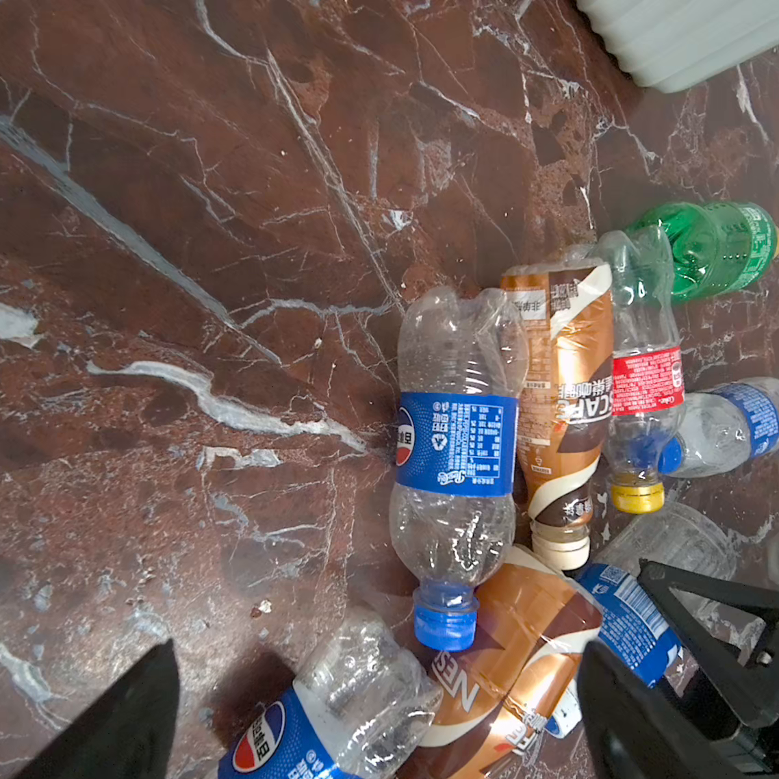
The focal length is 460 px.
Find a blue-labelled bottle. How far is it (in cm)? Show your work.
Pixel: (459, 337)
Endpoints: (446, 650), (465, 299)
Apparent size = sqrt((465 - 446)**2 + (650 - 299)**2) = 352 px
Actual size ~ 15.3 cm
Depth = focal length * actual size / apparent size = 460 * 15.3 / 352 = 20.0 cm
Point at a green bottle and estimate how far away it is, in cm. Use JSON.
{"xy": [724, 237], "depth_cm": 29.1}
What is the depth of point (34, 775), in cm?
6.3
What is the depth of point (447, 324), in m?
0.21
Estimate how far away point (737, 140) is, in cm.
41.0
